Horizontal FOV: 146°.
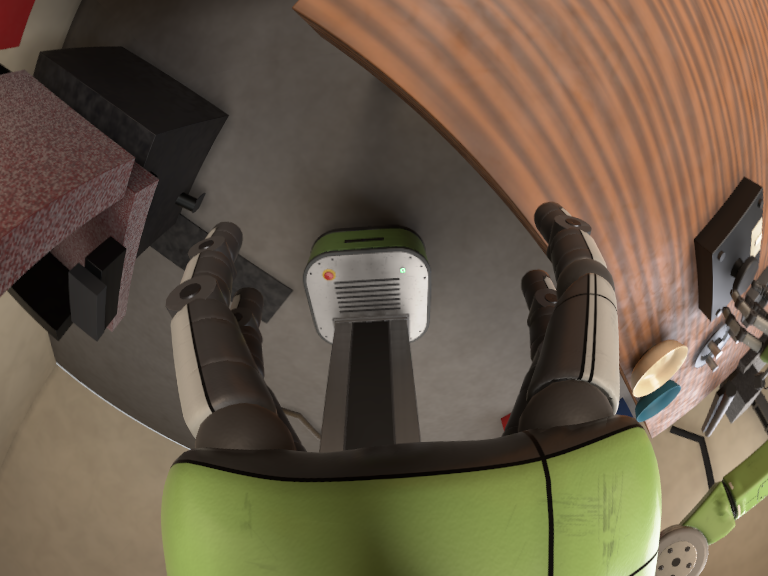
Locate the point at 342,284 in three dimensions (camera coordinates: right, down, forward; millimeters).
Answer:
(-146, -12, 1053)

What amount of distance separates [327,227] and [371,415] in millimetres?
746

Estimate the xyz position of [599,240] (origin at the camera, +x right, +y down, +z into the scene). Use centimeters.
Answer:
(25.5, -5.6, 29.0)

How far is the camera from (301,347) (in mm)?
1602

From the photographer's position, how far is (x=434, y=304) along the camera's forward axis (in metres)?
1.439

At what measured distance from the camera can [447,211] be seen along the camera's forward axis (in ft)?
3.805

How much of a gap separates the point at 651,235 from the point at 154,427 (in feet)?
13.162

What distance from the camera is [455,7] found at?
0.533 feet

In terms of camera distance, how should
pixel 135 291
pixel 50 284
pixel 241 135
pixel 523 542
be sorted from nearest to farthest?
1. pixel 523 542
2. pixel 50 284
3. pixel 241 135
4. pixel 135 291

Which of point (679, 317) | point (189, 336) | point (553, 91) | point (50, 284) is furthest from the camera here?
point (50, 284)

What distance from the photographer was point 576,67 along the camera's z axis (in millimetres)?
183

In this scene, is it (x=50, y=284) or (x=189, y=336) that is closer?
(x=189, y=336)

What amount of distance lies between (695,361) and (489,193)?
0.956 m

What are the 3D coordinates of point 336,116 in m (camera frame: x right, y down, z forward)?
(-0.167, -0.603, 0.933)

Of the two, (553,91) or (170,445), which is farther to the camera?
(170,445)

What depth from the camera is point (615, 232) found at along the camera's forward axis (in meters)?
0.283

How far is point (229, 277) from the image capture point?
94 millimetres

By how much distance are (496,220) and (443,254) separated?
0.273 metres

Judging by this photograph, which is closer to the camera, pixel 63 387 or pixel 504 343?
pixel 504 343

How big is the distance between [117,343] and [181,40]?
2081 mm

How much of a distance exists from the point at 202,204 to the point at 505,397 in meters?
2.208

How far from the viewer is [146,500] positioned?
1921 mm

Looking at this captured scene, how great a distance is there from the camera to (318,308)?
43.87 inches
